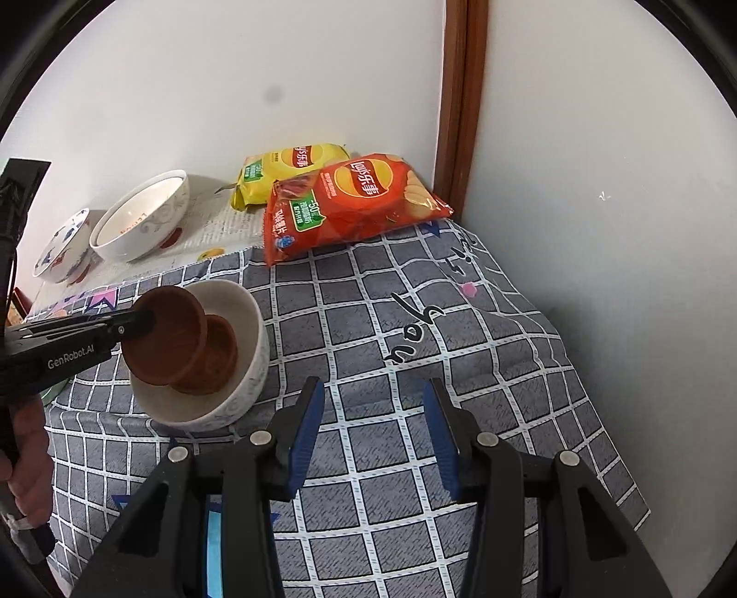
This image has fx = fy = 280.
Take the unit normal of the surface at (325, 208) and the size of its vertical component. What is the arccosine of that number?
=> 16 degrees
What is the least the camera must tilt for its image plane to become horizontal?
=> 39 degrees
